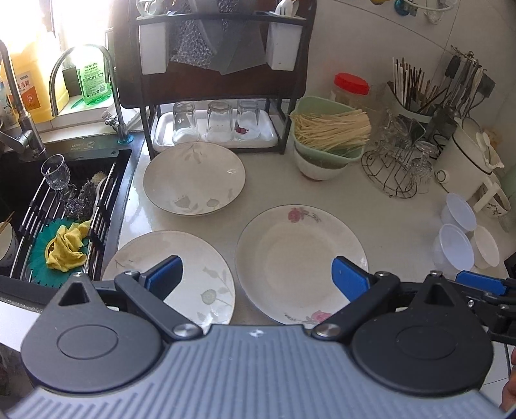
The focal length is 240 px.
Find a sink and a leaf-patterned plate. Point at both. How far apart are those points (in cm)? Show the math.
Sink: at (81, 161), depth: about 45.8 cm
Leaf-patterned plate: at (193, 179), depth: about 45.2 cm
Difference in the image plane: about 30.4 cm
Depth difference = 45.8 - 45.2 = 0.6 cm
Total distance = sqrt(difference in the image plane^2 + depth difference^2) = sqrt(30.4^2 + 0.6^2) = 30.4 cm
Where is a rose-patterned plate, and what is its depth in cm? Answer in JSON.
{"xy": [300, 264], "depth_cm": 36.2}
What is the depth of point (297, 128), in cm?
41.5
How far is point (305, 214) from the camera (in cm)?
40.0
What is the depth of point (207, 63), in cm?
36.6
